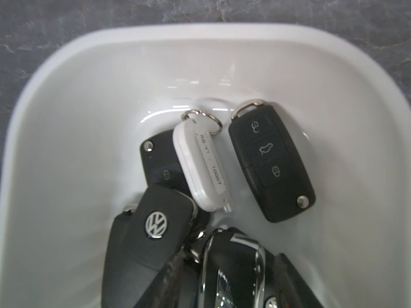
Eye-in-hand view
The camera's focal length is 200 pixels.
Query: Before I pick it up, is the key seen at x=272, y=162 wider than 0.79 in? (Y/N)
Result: Y
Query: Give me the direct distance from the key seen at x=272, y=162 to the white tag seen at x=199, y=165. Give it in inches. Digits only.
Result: 1.7
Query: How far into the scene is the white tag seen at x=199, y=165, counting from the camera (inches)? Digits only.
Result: 4.3
